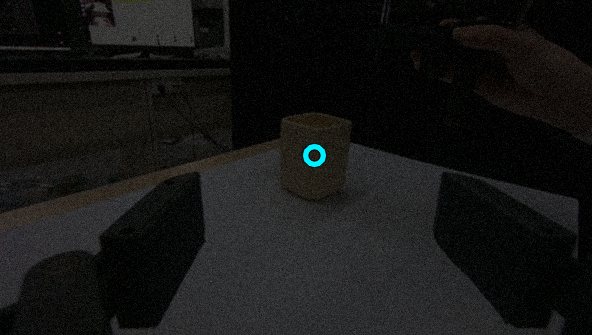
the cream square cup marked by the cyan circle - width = 3.8in
